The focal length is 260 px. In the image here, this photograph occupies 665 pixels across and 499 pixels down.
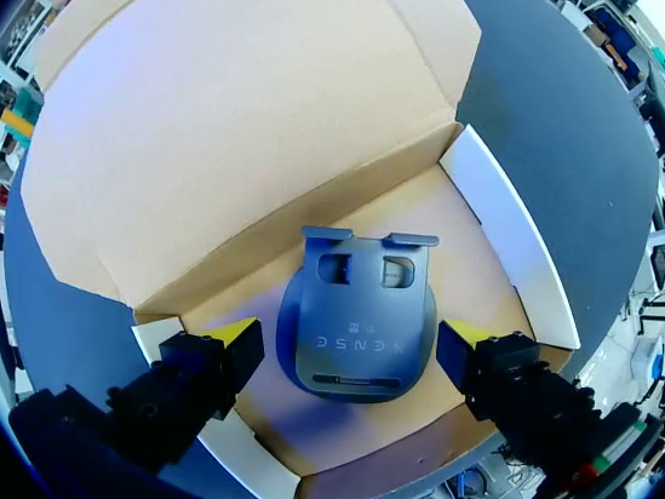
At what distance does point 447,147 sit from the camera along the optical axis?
0.381ft

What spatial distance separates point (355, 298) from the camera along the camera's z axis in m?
0.105

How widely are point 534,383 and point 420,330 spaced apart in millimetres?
58

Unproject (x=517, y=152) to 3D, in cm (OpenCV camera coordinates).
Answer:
(12.6, -6.5, 13.1)

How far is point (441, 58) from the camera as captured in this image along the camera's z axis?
8.0 centimetres

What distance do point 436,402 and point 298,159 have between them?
0.146 metres

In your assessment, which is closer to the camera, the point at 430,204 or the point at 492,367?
the point at 492,367

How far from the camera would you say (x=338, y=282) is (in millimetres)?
109

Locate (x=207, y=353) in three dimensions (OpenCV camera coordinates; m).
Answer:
(-0.039, 0.032, 0.068)

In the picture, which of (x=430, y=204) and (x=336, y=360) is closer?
(x=336, y=360)

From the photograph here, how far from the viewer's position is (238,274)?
0.403 ft

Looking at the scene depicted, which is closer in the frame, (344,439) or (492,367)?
(492,367)

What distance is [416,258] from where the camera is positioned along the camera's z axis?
0.104 meters

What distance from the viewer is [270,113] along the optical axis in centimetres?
7.9

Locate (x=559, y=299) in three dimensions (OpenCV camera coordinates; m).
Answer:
(0.109, 0.027, 0.086)

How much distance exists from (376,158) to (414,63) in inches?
1.78

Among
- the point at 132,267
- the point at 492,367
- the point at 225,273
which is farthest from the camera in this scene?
the point at 225,273

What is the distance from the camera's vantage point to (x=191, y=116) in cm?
7.3

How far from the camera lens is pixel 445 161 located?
0.123 metres

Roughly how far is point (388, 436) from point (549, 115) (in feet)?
0.876

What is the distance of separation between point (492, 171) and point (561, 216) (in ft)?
0.317

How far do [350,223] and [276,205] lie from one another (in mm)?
50

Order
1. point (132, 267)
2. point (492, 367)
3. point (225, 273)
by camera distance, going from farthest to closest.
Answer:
point (225, 273), point (132, 267), point (492, 367)
